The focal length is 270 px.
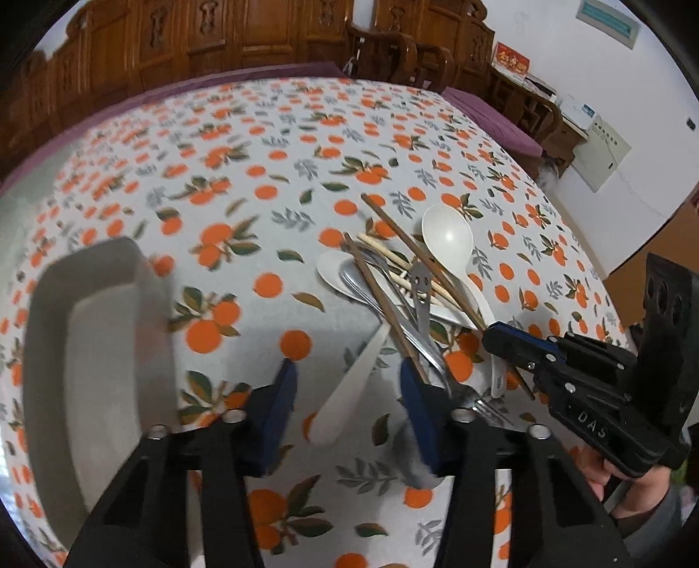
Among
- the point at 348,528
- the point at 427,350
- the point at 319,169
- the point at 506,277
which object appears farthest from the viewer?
the point at 319,169

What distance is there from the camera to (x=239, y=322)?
174 millimetres

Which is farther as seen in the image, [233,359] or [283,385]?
[233,359]

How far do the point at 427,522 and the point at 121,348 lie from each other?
247mm

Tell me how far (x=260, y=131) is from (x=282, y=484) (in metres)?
0.37

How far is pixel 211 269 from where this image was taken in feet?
0.62

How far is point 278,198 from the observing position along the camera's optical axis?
23.4cm

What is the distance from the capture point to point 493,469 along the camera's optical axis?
5.1 cm

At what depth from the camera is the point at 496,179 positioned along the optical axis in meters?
0.34

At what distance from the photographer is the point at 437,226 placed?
0.23 m

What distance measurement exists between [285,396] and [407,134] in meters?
0.39

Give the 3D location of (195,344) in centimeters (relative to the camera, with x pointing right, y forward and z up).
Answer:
(-10.5, 16.0, -3.2)

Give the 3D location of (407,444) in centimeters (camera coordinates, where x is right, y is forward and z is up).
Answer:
(3.6, 14.6, -9.1)

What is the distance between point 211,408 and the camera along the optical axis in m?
0.14

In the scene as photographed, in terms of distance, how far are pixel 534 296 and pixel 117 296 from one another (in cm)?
39.2

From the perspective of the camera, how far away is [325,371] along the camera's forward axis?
16.9 centimetres

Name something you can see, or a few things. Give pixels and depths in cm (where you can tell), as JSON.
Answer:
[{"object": "large white spoon", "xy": [448, 236], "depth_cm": 22.7}, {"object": "fork", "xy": [481, 404], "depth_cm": 17.3}, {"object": "steel rectangular tray", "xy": [88, 350]}]
